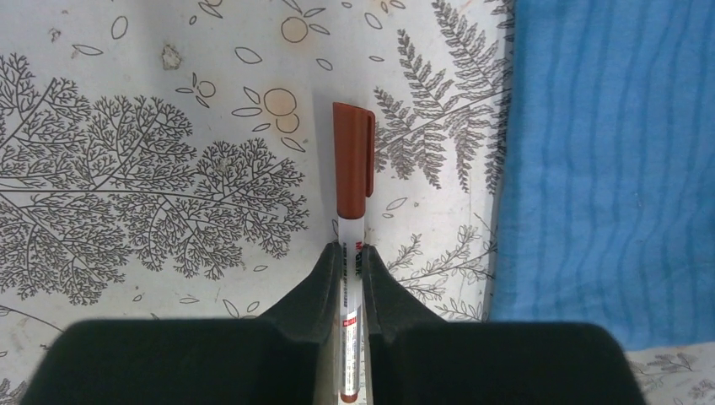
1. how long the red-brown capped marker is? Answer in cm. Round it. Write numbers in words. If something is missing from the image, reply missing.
four centimetres
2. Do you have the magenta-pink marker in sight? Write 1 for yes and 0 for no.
0
